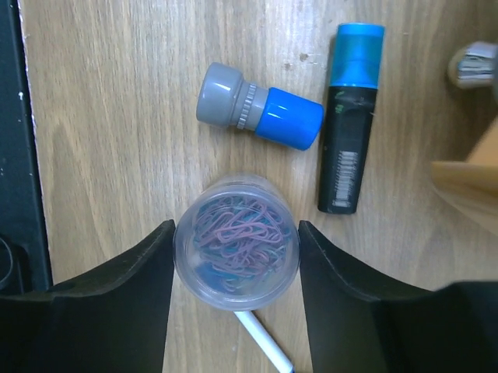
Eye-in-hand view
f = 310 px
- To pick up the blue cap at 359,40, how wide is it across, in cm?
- About 2.5 cm
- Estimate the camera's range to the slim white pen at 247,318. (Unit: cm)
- About 19.9 cm
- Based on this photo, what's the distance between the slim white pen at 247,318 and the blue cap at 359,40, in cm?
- About 17.8 cm
